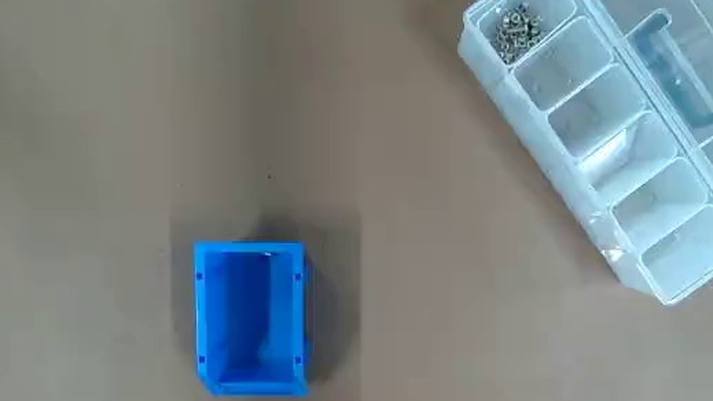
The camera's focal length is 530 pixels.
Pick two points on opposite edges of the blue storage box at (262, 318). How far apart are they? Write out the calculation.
Real size ≈ 11.1 cm
Edge pixels: (197, 320), (303, 318)
Size in pixels = √((303 − 197)² + (320 − 318)²) = 106 px
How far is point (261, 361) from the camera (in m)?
0.64
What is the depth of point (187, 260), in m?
0.63
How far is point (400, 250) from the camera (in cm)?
62.8
